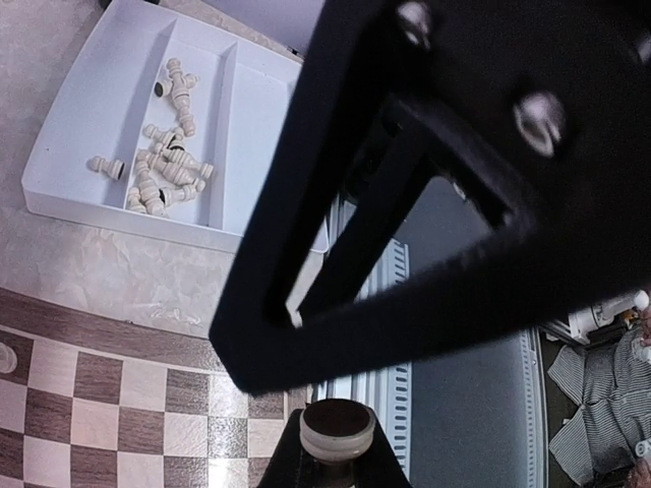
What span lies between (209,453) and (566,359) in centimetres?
96.8

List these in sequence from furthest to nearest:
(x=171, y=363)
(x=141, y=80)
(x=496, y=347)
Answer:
(x=496, y=347) → (x=141, y=80) → (x=171, y=363)

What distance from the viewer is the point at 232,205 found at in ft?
1.066

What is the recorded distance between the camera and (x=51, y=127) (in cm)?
23.1

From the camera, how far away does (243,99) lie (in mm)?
388

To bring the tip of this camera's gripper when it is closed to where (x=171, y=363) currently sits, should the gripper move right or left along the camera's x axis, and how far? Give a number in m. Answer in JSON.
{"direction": "left", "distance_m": 0.105}

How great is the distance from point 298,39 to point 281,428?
1.922 feet

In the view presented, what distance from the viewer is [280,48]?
48.8 cm

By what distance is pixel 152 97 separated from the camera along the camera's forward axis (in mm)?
305

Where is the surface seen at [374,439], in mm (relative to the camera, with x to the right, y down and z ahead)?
(11, 45, 74)

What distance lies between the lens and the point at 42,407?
151 mm

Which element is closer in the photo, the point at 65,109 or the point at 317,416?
the point at 317,416

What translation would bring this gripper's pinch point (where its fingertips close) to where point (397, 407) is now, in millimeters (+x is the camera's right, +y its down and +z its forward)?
(74, 124, 260)

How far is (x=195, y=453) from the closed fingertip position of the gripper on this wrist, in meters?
0.164

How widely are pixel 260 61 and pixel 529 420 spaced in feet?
2.390

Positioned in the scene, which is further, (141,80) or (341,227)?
(341,227)

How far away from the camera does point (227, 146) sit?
0.319 metres

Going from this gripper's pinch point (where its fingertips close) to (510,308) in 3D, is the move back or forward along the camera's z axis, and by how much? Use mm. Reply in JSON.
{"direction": "back", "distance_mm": 52}

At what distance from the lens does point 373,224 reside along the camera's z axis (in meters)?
0.086

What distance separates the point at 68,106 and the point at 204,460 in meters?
0.311

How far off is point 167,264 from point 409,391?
0.286 metres

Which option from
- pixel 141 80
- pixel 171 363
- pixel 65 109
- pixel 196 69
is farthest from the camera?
pixel 196 69

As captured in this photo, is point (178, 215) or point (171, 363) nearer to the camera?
point (171, 363)

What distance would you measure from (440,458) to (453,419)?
0.186 ft

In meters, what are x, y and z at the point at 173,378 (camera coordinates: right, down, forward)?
(-0.102, 0.089, 0.213)

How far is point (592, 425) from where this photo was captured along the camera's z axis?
0.680 meters

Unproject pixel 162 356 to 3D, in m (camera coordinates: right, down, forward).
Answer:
(-0.110, 0.075, 0.215)
